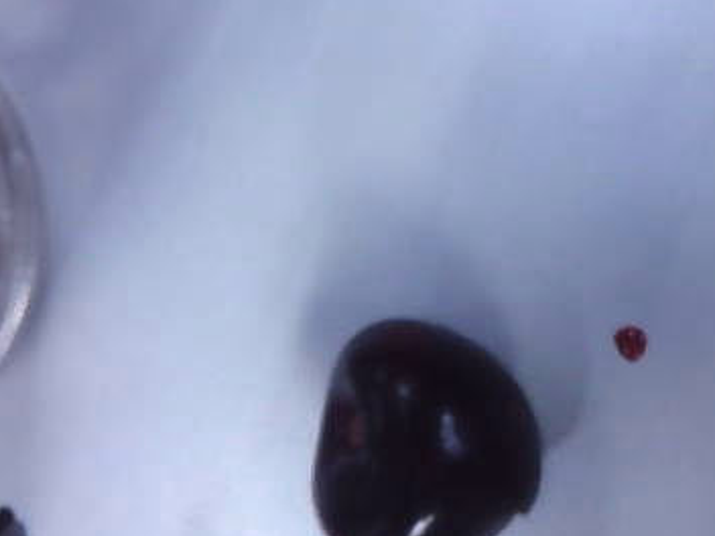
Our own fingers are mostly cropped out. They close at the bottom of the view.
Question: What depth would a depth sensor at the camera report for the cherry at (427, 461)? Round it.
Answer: Looks like 4 inches.

